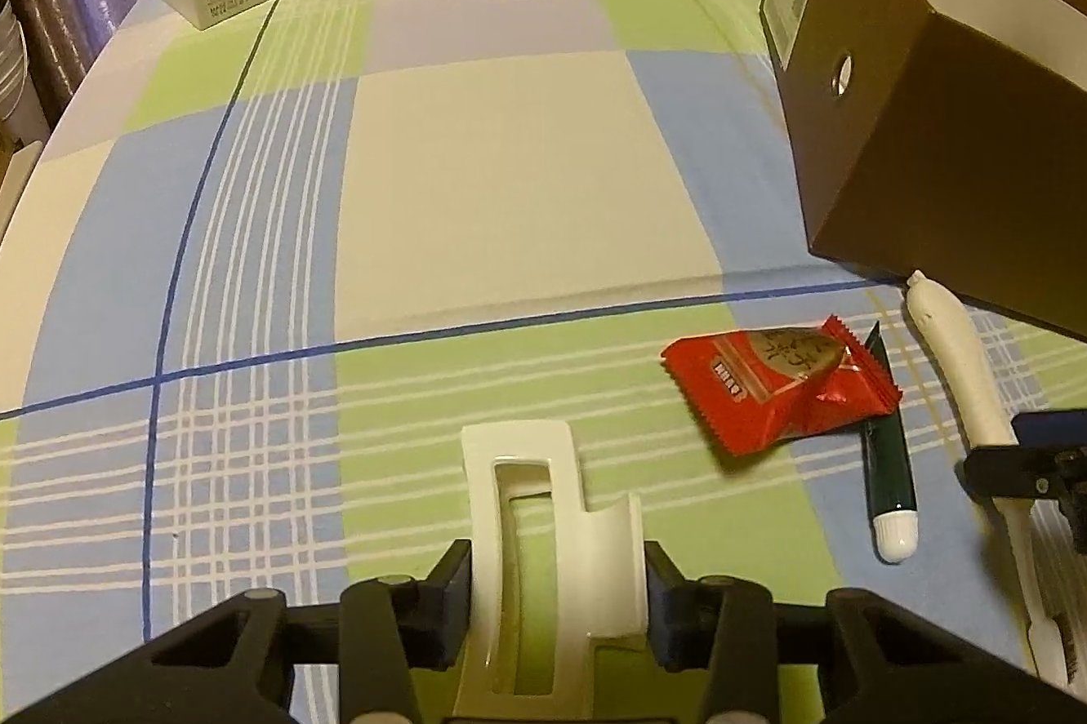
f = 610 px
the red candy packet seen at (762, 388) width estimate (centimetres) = 3.6
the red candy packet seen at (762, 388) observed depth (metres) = 0.180
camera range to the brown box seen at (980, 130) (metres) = 0.156
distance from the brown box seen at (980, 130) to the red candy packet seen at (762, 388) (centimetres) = 12.2
